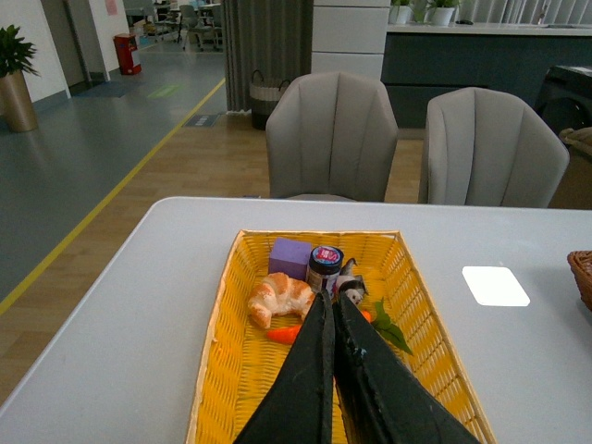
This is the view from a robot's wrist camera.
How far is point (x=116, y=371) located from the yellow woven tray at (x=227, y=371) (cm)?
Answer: That's roughly 15.9 cm.
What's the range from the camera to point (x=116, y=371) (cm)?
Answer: The depth is 46.9 cm.
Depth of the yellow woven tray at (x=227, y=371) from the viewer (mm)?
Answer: It's about 423 mm away.
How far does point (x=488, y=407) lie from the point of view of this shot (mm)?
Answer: Looks like 431 mm.
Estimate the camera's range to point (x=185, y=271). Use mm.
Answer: Close to 643 mm.
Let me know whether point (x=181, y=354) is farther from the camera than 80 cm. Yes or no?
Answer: No
